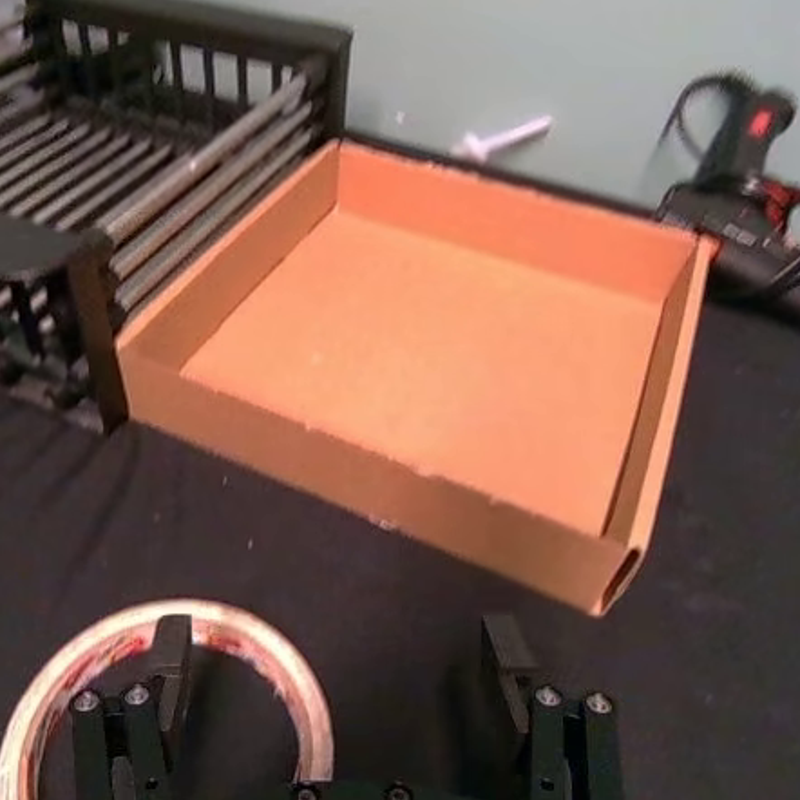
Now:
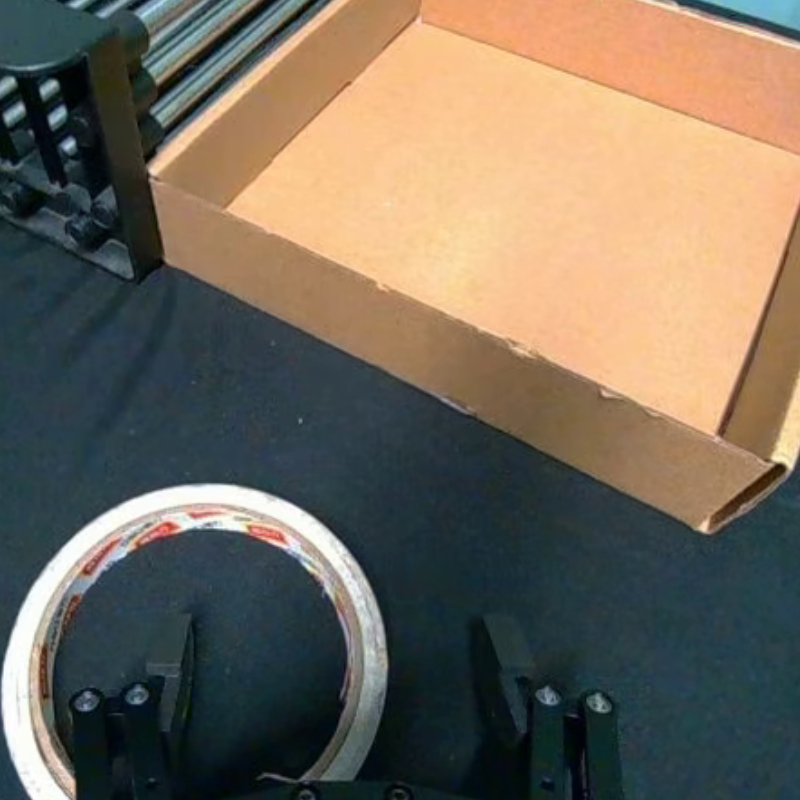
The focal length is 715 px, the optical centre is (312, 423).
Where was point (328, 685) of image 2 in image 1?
[283, 770]
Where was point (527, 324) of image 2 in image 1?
[433, 450]
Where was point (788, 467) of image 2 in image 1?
[641, 551]
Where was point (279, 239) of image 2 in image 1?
[225, 394]
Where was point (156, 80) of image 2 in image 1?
[120, 274]
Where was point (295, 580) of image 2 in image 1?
[251, 682]
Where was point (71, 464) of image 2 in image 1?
[51, 593]
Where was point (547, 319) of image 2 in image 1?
[454, 446]
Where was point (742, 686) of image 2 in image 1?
[638, 743]
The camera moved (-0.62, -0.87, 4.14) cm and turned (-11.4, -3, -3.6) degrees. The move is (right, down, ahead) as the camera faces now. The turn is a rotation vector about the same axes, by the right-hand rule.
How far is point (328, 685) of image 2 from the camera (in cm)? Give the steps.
In image 1: (283, 770)
Lens distortion: small
Corrected for the turn = (283, 770) rotated by (11.4, 3, 3.6) degrees = (305, 606)
Shift in y = 606 - 685 = -79 px
Pixels from centre = 606 - 423 = 183 px
Depth = (focal length × move down - pixels from centre × move ahead) / shift = (715 × (-0.87) - 183 × 4.14) / (-79) = (-622.05 - 757.62) / (-79) = -1379.67 / (-79) = 17.5 cm
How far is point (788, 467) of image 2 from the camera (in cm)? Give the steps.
In image 1: (641, 551)
Lens distortion: small
Corrected for the turn = (641, 551) rotated by (11.4, 3, 3.6) degrees = (677, 430)
Shift in x = 677 - 788 = -111 px
Pixels from centre = 677 - 312 = 365 px
Depth = (focal length × move right - pixels from centre × move ahead) / shift = (715 × (-0.62) - 365 × 4.14) / (-111) = (-443.3 - 1511.1) / (-111) = -1954.4 / (-111) = 17.6 cm
